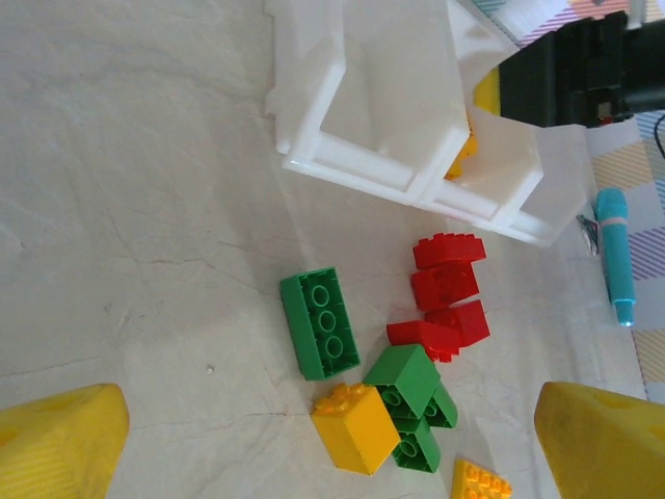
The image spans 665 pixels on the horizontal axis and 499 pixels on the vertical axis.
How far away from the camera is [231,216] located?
250 mm

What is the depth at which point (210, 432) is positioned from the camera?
0.690ft

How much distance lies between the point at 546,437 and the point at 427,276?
9.52 inches

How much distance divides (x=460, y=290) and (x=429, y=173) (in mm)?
107

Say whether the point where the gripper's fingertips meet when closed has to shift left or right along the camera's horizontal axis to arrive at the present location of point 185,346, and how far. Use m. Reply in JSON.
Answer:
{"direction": "left", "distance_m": 0.075}

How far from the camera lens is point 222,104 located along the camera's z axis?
0.267 meters

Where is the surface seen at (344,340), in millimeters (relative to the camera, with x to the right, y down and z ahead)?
(11, 56, 257)

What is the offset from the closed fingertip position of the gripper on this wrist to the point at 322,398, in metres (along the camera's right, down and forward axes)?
(-0.003, 0.057, 0.163)

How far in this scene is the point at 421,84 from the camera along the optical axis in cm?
32.0

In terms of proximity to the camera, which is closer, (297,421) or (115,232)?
(115,232)

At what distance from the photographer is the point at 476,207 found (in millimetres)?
365

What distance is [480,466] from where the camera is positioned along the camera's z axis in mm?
341

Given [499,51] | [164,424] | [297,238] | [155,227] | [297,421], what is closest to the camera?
[164,424]

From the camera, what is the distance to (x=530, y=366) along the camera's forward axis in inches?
17.09

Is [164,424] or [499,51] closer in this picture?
[164,424]

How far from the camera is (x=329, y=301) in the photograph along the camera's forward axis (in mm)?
260

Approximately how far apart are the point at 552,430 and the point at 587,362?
543mm

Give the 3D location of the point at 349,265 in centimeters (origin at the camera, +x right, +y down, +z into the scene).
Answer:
(1.7, 1.1, 30.3)

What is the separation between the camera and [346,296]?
29.4 centimetres

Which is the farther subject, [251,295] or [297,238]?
[297,238]

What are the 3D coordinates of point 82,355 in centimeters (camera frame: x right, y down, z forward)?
(-11.1, 4.7, 18.4)

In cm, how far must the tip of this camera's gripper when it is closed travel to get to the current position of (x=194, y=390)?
14.2

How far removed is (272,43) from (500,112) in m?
0.178

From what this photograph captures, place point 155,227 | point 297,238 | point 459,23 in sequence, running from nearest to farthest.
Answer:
point 155,227, point 297,238, point 459,23

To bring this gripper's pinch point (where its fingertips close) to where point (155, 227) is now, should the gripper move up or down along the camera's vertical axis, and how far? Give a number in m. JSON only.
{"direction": "up", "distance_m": 0.048}

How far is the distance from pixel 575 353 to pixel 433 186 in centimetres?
35.1

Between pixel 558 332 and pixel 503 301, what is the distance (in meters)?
0.125
